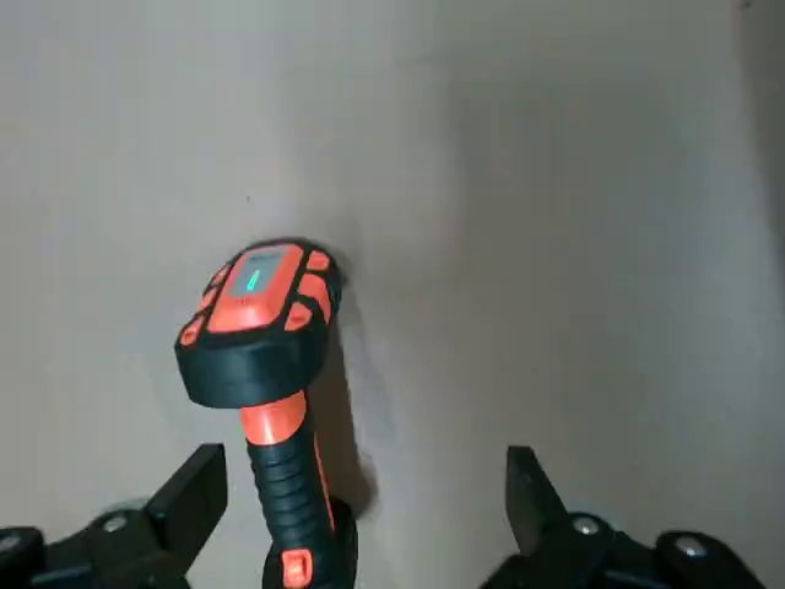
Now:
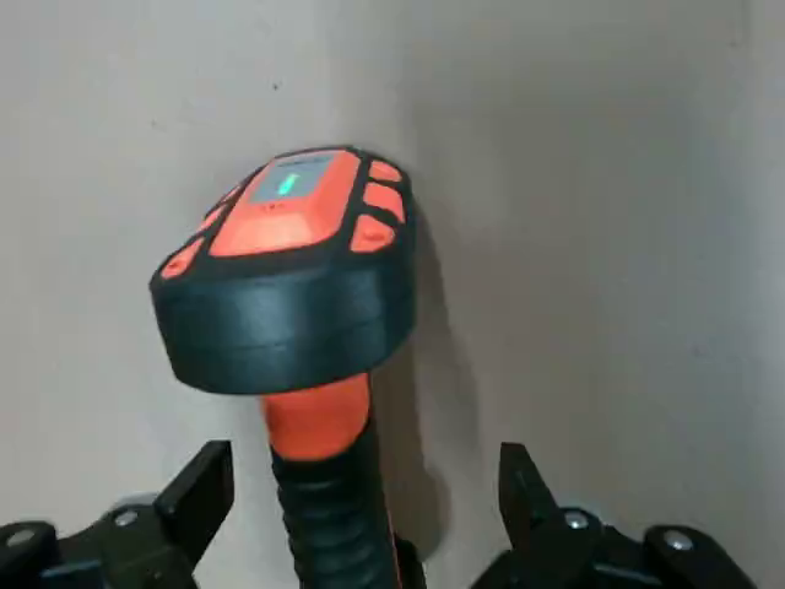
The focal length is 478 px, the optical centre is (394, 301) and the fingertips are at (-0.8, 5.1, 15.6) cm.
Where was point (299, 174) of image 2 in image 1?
[261, 271]
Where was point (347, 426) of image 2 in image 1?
[292, 421]
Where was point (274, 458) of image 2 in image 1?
[247, 443]
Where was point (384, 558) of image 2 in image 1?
[318, 505]
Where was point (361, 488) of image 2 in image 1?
[302, 459]
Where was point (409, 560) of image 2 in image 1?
[344, 513]
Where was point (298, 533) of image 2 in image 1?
[263, 487]
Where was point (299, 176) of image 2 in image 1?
[261, 272]
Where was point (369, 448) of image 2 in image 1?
[308, 433]
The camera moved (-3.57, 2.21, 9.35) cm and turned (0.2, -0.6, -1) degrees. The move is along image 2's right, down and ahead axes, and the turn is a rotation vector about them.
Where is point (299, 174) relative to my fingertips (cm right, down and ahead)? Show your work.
Same point in image 1: (261, 271)
Lens distortion: small
Without the rotation = (261, 271) rotated by (-0.2, 0.6, 1) degrees = (267, 270)
Disparity in y = 270 − 174 = 96 px
Pixels from centre = 270 − 301 = -31 px
Depth = (focal length × move down − pixels from centre × move ahead) ÷ disparity = (478 × 2.21 − (-31) × 9.35) ÷ 96 = (1056.38 − (-289.85)) ÷ 96 = 1346.23 ÷ 96 = 14.0 cm
Right of the camera = (x − centre x) × depth ÷ focal length = (299 − 394) × 14.0 ÷ 478 = -2.8 cm
Down from the camera = (y − centre y) × depth ÷ focal length = (174 − 301) × 14.0 ÷ 478 = -3.7 cm
From the fingertips = (right, down, depth) − fingertips = (-2.8, -3.7, 14.0) − (-0.8, 5.1, 15.6) = (-2.0, -8.8, -1.6) cm
If I closed now, would that point be between the fingertips? no
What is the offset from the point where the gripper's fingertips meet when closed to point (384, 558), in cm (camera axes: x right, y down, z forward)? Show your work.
Same point in image 1: (318, 505)
Lens distortion: small
Without the rotation = (318, 505) rotated by (-0.2, 0.6, 1) degrees = (319, 505)
Disparity in x = 319 − 384 = -65 px
Pixels from centre = 319 − 394 = -75 px
Depth = (focal length × move right − pixels from centre × move ahead) ÷ disparity = (478 × (-3.57) − (-75) × 9.35) ÷ (-65) = (-1706.46 − (-701.25)) ÷ (-65) = -1005.21 ÷ (-65) = 15.5 cm
Right of the camera = (x − centre x) × depth ÷ focal length = (384 − 394) × 15.5 ÷ 478 = -0.3 cm
Down from the camera = (y − centre y) × depth ÷ focal length = (558 − 301) × 15.5 ÷ 478 = 8.3 cm
From the fingertips = (right, down, depth) − fingertips = (-0.3, 8.3, 15.5) − (-0.8, 5.1, 15.6) = (0.5, 3.2, -0.1) cm
If I closed now, would that point be between the fingertips? no
